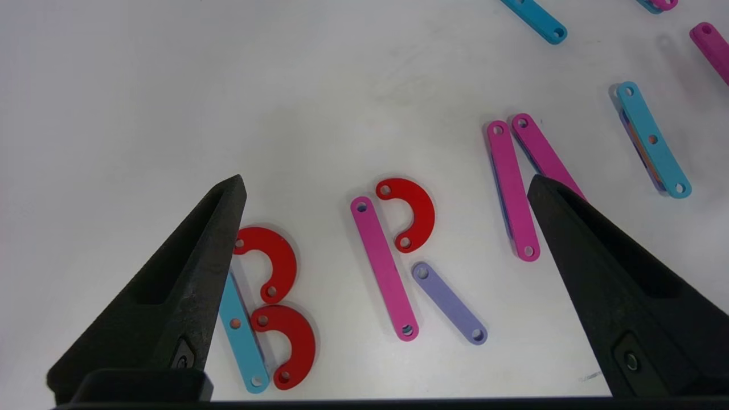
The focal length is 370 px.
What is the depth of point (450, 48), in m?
0.359
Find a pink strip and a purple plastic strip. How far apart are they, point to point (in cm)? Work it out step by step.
Pink strip: at (363, 209), depth ≈ 33.0 cm
Purple plastic strip: at (462, 318), depth ≈ 32.1 cm
Offset in the image plane ≈ 12.8 cm
Depth offset = 33.0 − 32.1 = 0.9 cm
Distance = √(offset in the image plane² + depth offset²) = √(12.8² + 0.9²) = 12.8 cm
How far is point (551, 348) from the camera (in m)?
0.323
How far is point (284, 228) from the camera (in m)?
0.330
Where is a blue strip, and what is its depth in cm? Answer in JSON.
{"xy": [246, 352], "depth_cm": 30.4}
